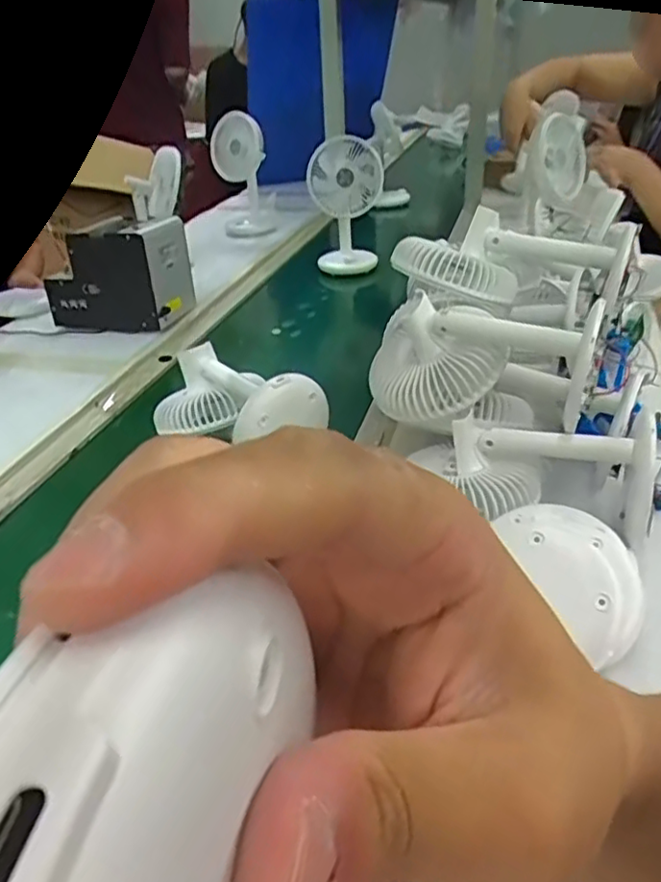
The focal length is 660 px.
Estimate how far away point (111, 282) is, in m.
0.97
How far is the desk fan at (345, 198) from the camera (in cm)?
130.2
